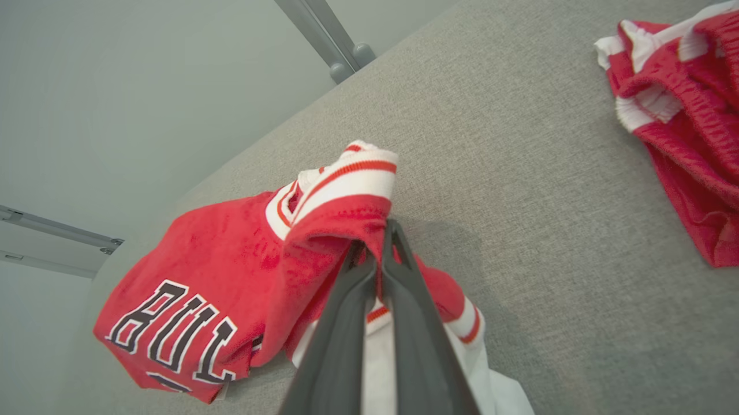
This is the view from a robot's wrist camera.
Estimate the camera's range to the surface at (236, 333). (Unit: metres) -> I'd say 0.159 metres.
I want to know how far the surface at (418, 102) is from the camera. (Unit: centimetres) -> Estimated at 24.3 centimetres.
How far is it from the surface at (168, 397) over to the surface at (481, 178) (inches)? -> The distance is about 12.7 inches.
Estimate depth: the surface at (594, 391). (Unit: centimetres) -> Depth: 12.0 centimetres.
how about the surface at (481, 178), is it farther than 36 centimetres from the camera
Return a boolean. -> False
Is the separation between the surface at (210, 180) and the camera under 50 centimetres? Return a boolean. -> True
